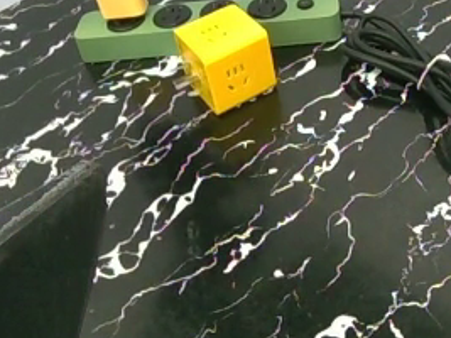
For the yellow cube adapter at pixel (223, 48) to end up at the green power strip at pixel (299, 17), does it shift right or left? Answer in JSON. -> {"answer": "right"}
Fingers open to 140 millimeters. Is the yellow cube adapter at pixel (223, 48) narrow enough for them? Answer in JSON. -> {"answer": true}
